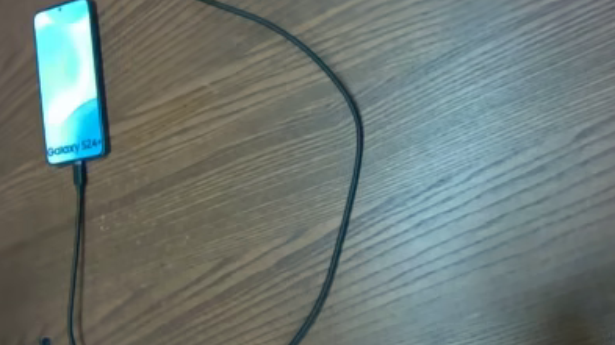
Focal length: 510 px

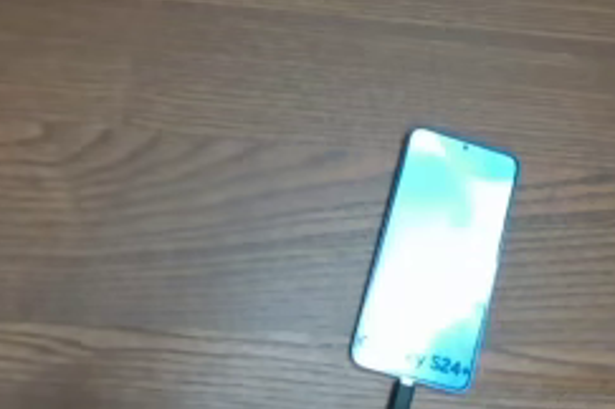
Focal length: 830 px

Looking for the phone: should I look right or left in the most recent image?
Right

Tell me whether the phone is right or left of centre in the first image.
Left

